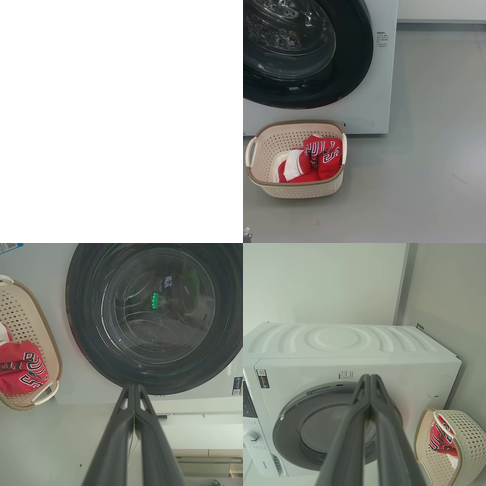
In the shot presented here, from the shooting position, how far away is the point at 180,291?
1.329ft

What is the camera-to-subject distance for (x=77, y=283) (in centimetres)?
39.4

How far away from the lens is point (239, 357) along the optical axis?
449 millimetres

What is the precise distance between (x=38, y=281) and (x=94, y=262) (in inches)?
6.21

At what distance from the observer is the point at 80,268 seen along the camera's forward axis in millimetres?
378

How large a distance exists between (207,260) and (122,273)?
0.19m

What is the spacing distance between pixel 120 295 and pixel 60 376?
0.896 feet

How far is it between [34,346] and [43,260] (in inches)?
8.07

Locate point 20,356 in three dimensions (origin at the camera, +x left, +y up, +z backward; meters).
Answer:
(0.212, 0.017, -0.367)

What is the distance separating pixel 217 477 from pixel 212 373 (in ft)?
12.85

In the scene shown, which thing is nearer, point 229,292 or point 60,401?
point 229,292

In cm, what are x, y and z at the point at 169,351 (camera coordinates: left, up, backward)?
(-13.7, 3.8, -46.2)

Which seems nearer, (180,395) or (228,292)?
(228,292)

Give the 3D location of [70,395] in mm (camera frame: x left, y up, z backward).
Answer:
(172, -108, -579)

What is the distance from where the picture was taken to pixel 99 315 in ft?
1.43

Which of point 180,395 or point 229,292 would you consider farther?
point 180,395

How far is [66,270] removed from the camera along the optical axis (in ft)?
1.33

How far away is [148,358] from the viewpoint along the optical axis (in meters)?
0.48

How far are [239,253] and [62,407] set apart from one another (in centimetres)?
71.7

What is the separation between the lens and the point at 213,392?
1.613ft

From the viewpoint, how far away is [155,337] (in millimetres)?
461
